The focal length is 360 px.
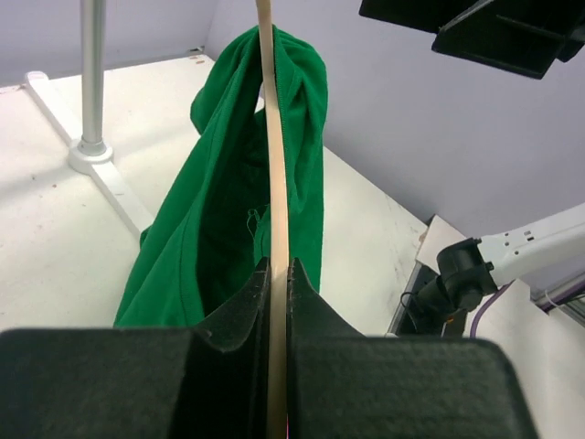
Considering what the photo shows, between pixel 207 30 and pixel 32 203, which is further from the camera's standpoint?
pixel 207 30

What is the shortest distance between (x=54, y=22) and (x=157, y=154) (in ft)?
0.909

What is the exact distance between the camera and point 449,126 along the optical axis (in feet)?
2.445

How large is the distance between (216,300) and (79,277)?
287mm

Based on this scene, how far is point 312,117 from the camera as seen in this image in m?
0.213

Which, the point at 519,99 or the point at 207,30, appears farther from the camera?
the point at 207,30

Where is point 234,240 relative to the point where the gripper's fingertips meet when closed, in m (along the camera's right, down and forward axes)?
(-0.031, -0.013, 0.070)

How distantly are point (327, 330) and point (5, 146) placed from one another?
0.584 meters

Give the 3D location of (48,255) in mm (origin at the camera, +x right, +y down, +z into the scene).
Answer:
(-293, 39, 413)

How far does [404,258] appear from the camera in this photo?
70.5cm

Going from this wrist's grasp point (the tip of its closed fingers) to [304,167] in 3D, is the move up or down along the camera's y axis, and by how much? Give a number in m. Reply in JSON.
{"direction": "up", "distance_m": 0.056}

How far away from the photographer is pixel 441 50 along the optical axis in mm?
203

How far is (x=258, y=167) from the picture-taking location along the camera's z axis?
21.6 cm

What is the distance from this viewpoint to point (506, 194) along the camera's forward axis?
74.9 cm

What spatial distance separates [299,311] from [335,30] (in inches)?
31.77

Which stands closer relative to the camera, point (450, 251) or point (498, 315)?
point (450, 251)

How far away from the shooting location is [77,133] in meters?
0.526

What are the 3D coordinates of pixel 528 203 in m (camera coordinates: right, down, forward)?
(0.481, -0.039, 0.737)

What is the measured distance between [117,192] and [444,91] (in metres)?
0.636

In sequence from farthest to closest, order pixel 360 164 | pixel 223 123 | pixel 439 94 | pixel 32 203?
pixel 360 164
pixel 439 94
pixel 32 203
pixel 223 123

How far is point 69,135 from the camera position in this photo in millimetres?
519

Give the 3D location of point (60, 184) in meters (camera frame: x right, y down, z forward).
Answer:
(-0.324, -0.052, 0.481)

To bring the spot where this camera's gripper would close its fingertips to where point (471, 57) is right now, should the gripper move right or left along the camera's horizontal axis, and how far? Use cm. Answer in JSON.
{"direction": "right", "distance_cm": 11.2}

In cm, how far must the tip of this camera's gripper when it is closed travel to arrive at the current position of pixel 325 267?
45.3

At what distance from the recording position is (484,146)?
72.9 cm

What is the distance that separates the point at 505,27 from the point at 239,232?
197 millimetres

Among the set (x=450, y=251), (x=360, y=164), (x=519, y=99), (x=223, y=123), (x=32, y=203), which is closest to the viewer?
(x=223, y=123)
